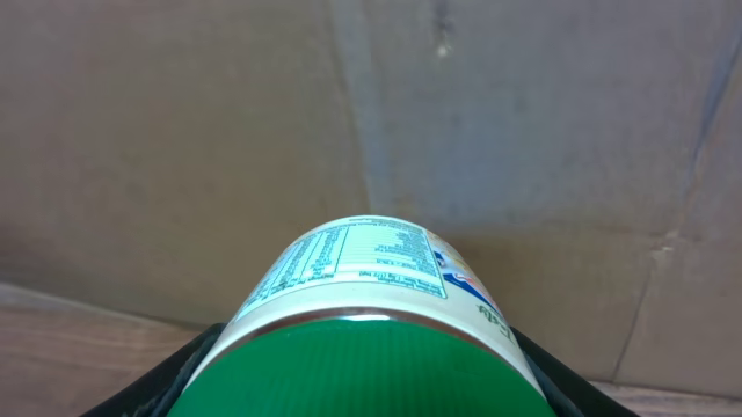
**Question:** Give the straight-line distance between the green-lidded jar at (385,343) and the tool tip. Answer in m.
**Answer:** 0.035 metres

